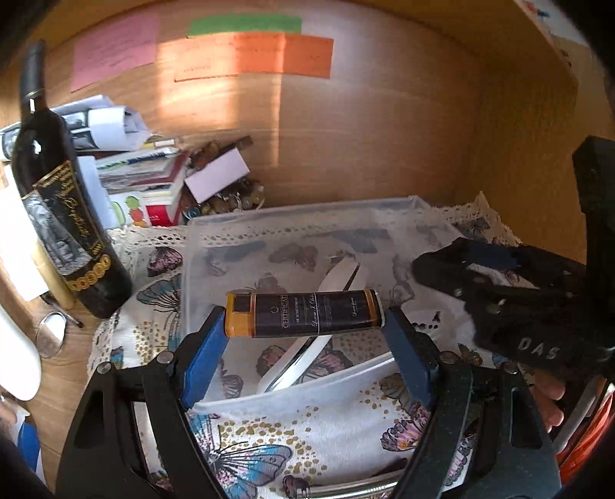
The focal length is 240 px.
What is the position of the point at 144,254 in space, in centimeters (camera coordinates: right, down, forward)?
(-18.8, 0.8, 22.4)

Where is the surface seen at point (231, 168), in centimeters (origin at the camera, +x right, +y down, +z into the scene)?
(-8.6, -9.0, 24.6)

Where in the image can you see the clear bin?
(308,393)

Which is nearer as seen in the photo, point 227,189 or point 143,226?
point 143,226

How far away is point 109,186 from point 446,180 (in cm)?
55.3

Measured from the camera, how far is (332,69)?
252 millimetres

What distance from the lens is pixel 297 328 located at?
0.10 metres

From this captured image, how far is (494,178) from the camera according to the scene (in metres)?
0.32

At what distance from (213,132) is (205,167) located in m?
0.08

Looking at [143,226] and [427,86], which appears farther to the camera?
[427,86]

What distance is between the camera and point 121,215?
190 mm

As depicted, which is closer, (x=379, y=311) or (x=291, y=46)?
(x=379, y=311)

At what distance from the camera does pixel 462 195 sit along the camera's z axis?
0.41 meters

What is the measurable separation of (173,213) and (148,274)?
74 mm

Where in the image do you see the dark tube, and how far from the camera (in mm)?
(304, 314), 110 mm

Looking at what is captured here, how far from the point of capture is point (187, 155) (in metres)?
0.23

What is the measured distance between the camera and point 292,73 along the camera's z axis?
0.25 meters

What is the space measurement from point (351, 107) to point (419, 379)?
34.0cm

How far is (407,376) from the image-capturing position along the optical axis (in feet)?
0.24
